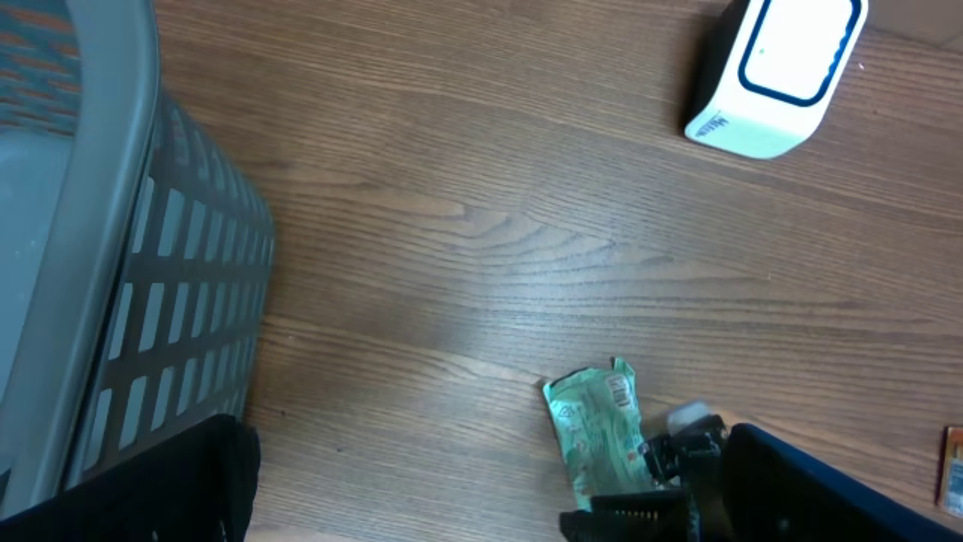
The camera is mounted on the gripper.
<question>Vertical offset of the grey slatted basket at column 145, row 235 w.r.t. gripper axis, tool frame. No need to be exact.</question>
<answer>1 cm up</answer>
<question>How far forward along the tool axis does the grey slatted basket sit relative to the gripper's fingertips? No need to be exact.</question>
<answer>9 cm</answer>
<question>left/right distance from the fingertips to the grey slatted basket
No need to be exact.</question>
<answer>12 cm left</answer>
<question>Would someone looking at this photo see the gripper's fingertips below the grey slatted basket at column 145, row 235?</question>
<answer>yes</answer>
